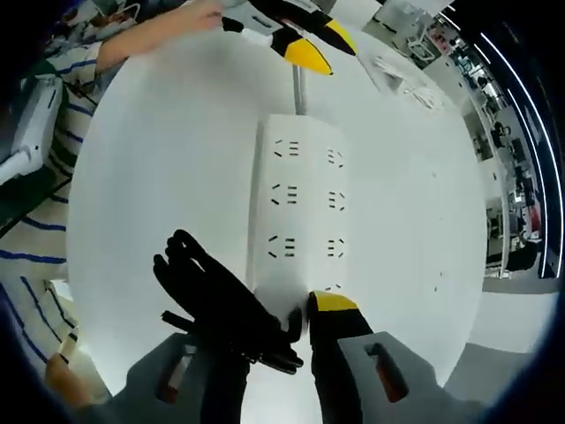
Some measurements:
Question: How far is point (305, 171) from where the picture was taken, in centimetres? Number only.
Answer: 16.6

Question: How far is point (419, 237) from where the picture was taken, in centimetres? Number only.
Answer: 23.7

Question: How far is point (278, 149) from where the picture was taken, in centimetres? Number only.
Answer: 16.7

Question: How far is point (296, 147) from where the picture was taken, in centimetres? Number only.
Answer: 16.7

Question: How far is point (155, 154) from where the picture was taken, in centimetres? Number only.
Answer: 15.9

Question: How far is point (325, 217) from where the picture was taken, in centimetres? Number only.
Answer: 16.5

